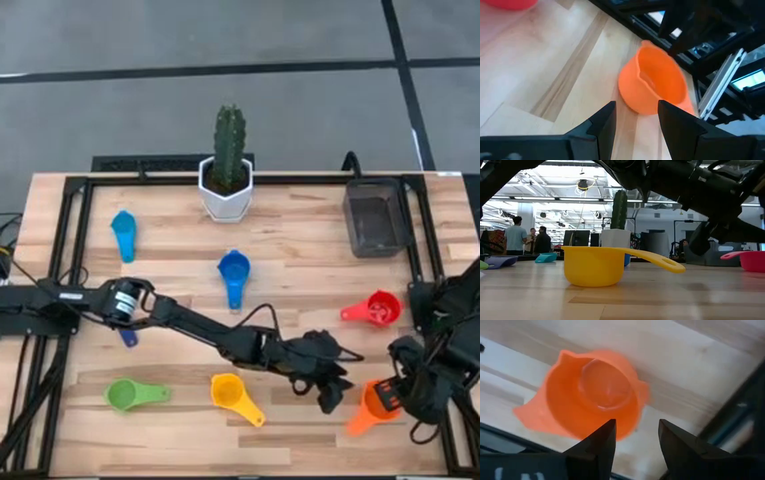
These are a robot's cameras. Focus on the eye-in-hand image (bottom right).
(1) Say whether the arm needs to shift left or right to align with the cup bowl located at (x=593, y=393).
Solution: Left
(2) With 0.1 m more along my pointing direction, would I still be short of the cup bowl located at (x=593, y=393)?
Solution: No
